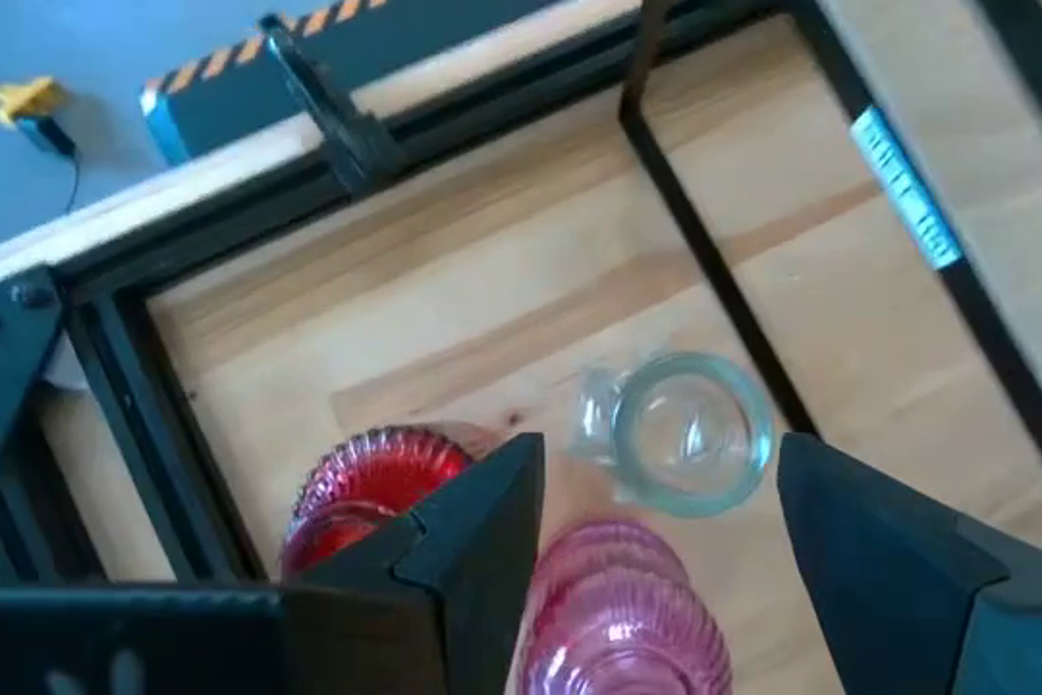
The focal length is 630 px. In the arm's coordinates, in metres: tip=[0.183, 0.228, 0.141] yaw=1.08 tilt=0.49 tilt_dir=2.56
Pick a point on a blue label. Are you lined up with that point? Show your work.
Blue label: at (877, 143)
Where the gripper would land: (623, 448)
Offset right in the image ≈ 0.047 m
Offset up in the image ≈ 0.065 m
Image right, in the arm's axes = (cos(yaw), sin(yaw)) = (cos(1.08), sin(1.08)) = (0.471, 0.882)
Image up, in the arm's axes = (-sin(yaw), cos(yaw)) = (-0.882, 0.471)
Move = offset right * image right + offset up * image up = 0.047 * (0.471, 0.882) + 0.065 * (-0.882, 0.471) = (-0.035, 0.072) m
Goal = tip + move = (0.183, 0.228) + (-0.035, 0.072) = (0.148, 0.300) m
Length of the move = sqrt((-0.035)^2 + 0.072^2) = 0.080 m
Lined up (within 0.02 m)? 0.080 >= 0.02, so no
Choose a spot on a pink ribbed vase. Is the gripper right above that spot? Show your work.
Pink ribbed vase: at (624, 638)
Where the gripper would land: (623, 448)
Offset right in the image ≈ -0.005 m
Offset up in the image ≈ -0.047 m
Image right, in the arm's axes = (cos(yaw), sin(yaw)) = (cos(1.08), sin(1.08)) = (0.471, 0.882)
Image up, in the arm's axes = (-sin(yaw), cos(yaw)) = (-0.882, 0.471)
Move = offset right * image right + offset up * image up = -0.005 * (0.471, 0.882) + (-0.047) * (-0.882, 0.471) = (0.039, -0.027) m
Goal = tip + move = (0.183, 0.228) + (0.039, -0.027) = (0.222, 0.201) m
Length of the move = sqrt(0.039^2 + (-0.027)^2) = 0.047 m
Lined up (within 0.02 m)? 0.047 >= 0.02, so no
